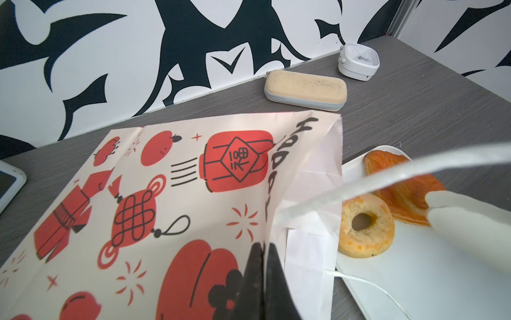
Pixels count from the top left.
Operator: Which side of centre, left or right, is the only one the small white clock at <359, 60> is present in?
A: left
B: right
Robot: B
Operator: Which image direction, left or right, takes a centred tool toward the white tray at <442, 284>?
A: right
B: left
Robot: A
